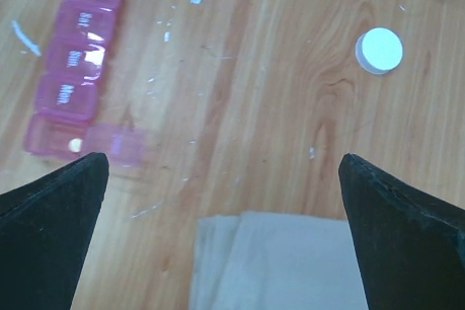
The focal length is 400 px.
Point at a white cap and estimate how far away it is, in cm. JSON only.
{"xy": [378, 49], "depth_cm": 34.2}
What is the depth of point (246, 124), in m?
0.321
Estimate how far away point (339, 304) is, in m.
0.282
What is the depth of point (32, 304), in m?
0.098
